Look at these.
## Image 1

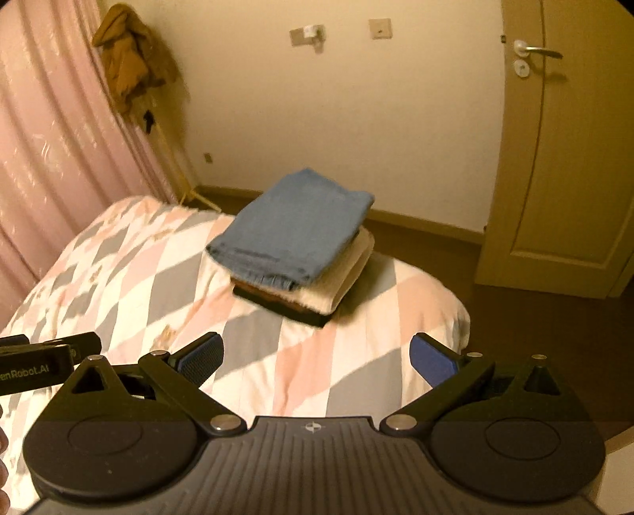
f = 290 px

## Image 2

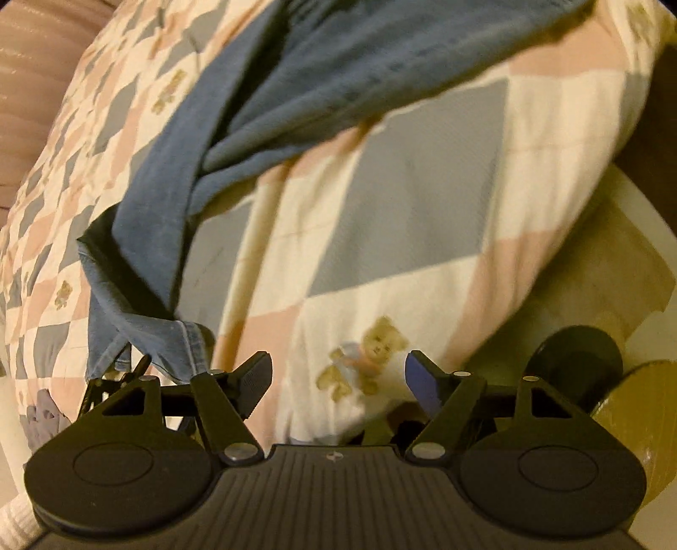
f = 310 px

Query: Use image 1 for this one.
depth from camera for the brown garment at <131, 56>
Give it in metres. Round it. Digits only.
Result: 1.05
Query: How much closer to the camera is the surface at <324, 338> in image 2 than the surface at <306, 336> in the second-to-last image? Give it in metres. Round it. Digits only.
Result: 0.28
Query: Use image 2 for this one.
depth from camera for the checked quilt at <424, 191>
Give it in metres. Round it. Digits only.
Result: 0.22
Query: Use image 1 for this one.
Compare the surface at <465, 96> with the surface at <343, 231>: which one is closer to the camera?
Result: surface at <343, 231>
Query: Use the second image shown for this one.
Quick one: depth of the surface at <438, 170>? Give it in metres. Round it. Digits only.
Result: 0.21
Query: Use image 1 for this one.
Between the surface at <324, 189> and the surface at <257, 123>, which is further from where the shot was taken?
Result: surface at <257, 123>
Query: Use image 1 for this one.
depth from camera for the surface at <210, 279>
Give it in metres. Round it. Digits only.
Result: 0.68
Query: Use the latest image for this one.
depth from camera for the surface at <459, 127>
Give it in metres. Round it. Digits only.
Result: 0.21
